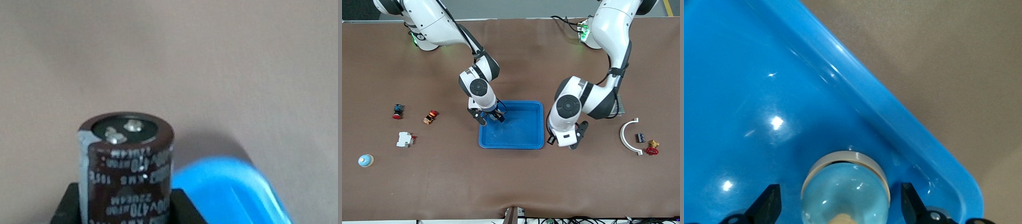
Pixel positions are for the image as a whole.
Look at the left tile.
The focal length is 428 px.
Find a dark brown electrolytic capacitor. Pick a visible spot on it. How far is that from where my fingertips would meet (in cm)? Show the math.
Where the fingertips would meet: at (128, 222), depth ≈ 16.4 cm
Dark brown electrolytic capacitor: at (128, 200), depth ≈ 12.4 cm
Forward = object depth - fingertip depth = 12.4 - 16.4 = -4.0 cm
Right of the fingertips ≈ 0.2 cm
Down from the fingertips ≈ -2.2 cm
Straight-line distance = √(forward² + right² + down²) = √((-4.0)² + 0.2² + (-2.2)²) = 4.6 cm
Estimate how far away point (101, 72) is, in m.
0.297
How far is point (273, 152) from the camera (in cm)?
29.6
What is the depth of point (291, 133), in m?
0.294
